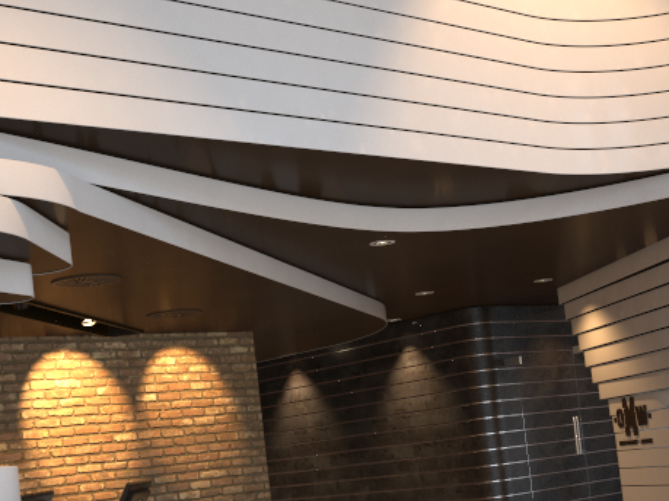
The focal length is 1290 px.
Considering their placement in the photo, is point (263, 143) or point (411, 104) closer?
point (263, 143)

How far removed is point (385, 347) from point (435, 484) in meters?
1.80

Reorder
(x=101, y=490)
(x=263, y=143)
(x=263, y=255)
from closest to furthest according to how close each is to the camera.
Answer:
(x=263, y=143) < (x=263, y=255) < (x=101, y=490)

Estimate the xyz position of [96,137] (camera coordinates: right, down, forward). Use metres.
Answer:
(-1.18, -0.55, 6.67)

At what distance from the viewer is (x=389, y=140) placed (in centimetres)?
770

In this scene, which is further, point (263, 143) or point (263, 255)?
point (263, 255)

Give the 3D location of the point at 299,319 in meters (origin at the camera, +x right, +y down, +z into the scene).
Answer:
(-0.33, 0.67, 12.42)

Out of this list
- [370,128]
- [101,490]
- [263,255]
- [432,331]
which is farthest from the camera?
[432,331]

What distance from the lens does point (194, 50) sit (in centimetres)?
693

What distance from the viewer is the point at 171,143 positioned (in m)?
6.92

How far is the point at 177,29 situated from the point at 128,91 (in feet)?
1.58

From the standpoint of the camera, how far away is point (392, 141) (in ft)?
25.3

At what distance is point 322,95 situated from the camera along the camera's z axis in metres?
7.43

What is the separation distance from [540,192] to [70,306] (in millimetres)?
3622

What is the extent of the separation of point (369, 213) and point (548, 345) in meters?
5.54

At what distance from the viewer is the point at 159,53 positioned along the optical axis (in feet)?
22.3

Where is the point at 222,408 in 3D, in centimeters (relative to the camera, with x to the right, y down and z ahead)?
(-109, 155, 1260)

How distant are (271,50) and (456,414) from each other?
801cm

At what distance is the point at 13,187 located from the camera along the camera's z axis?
242 inches

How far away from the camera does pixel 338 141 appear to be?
24.4 feet

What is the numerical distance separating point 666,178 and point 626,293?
3.18 m

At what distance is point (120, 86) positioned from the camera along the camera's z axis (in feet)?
21.6

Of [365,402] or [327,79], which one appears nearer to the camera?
[327,79]
